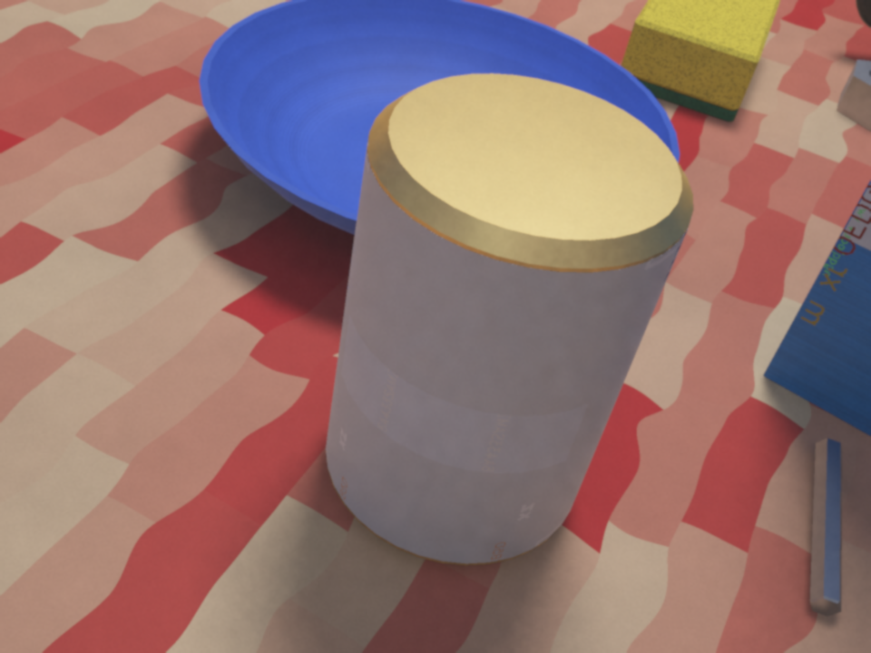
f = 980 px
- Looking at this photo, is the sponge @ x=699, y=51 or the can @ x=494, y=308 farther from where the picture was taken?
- The sponge
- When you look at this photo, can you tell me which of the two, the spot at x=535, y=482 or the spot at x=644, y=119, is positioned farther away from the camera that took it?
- The spot at x=644, y=119
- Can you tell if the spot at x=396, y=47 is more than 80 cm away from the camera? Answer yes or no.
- No
